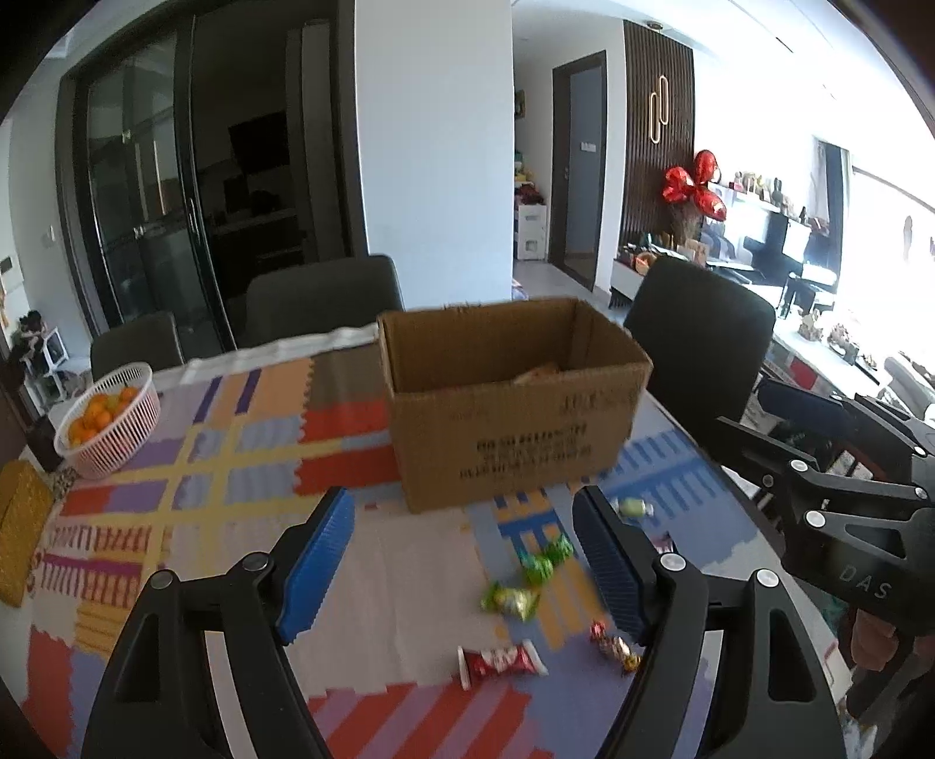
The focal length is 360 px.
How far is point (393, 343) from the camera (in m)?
0.38
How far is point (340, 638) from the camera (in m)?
0.24
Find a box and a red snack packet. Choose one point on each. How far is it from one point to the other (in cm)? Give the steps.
Box: pixel (472, 433), depth ~ 28.6 cm
Red snack packet: pixel (475, 665), depth ~ 21.2 cm
Difference across the image ~ 17.0 cm
Depth difference = 28.6 - 21.2 = 7.4 cm
Total distance = sqrt(difference across the image**2 + depth difference**2) = sqrt(17.0**2 + 7.4**2) = 18.5 cm
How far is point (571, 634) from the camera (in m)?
0.24
